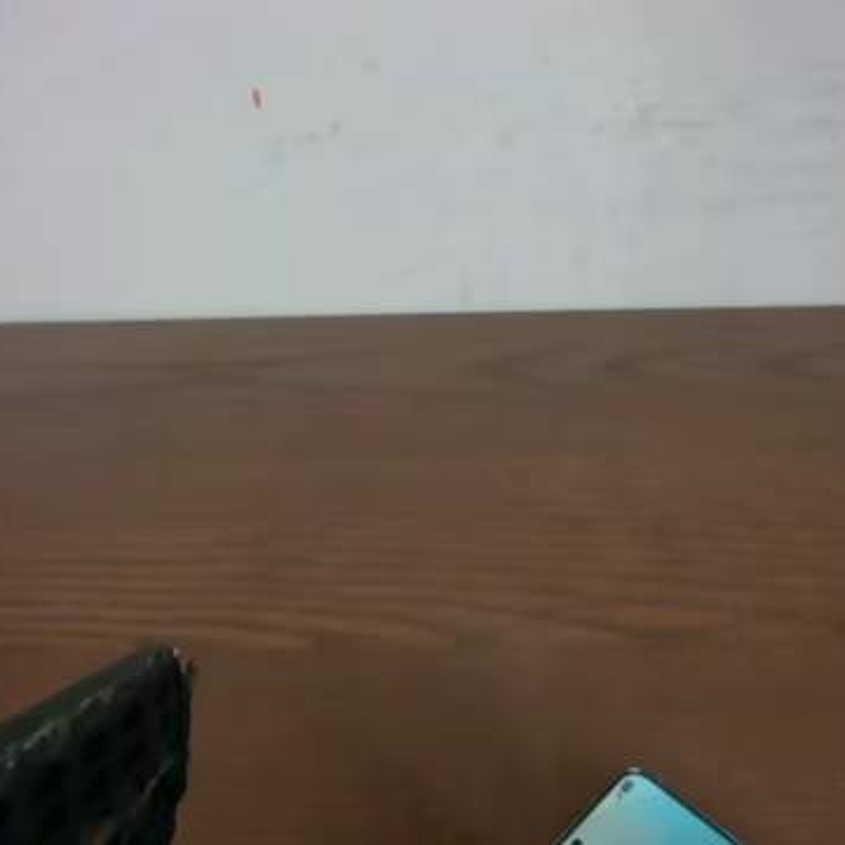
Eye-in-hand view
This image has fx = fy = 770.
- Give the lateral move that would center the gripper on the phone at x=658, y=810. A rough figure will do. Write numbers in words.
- four centimetres to the right
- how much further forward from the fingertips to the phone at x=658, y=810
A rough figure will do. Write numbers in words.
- ten centimetres
